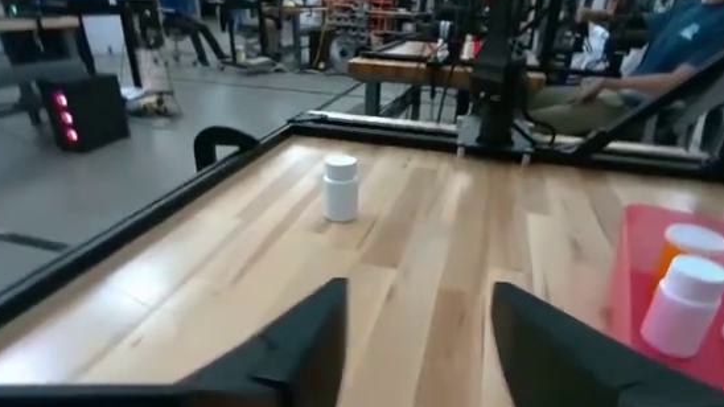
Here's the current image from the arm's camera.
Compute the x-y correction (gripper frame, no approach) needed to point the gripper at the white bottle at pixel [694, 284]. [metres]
right by 0.206 metres, down by 0.083 metres

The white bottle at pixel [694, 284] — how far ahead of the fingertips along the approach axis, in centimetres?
17.3 centimetres

